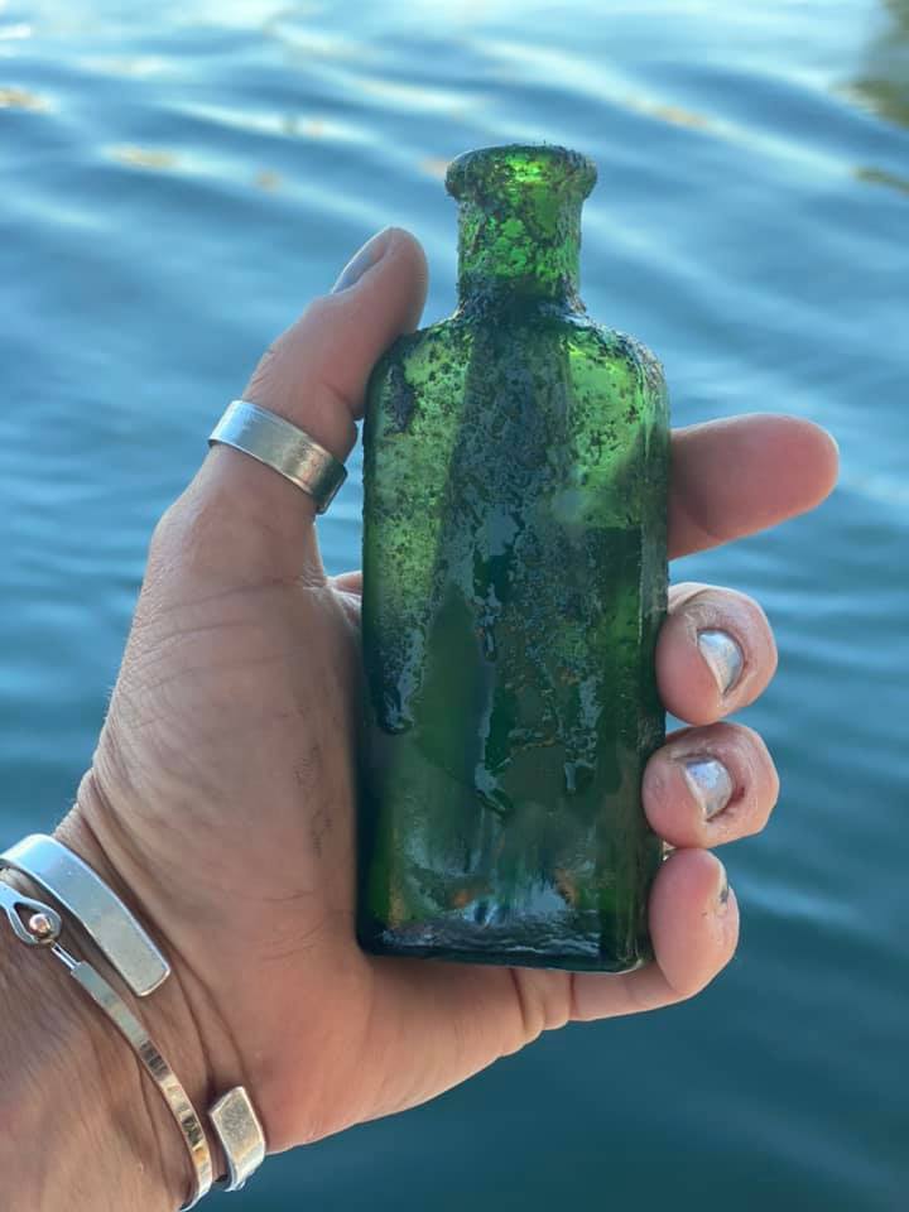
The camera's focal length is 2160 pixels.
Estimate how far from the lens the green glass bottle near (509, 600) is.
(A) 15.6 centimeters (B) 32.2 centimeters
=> (B) 32.2 centimeters
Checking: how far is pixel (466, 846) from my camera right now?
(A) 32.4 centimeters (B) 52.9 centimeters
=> (A) 32.4 centimeters
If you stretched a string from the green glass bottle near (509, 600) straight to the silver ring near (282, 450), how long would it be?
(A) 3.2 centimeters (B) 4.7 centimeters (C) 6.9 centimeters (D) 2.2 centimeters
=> (B) 4.7 centimeters
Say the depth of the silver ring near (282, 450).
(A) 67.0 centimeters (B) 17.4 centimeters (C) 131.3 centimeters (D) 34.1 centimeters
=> (D) 34.1 centimeters
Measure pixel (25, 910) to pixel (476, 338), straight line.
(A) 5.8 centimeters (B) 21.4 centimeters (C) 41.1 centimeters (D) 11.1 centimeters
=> (D) 11.1 centimeters
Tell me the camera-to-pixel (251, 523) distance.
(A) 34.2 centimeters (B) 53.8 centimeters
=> (A) 34.2 centimeters
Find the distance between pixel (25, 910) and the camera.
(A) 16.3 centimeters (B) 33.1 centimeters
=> (B) 33.1 centimeters
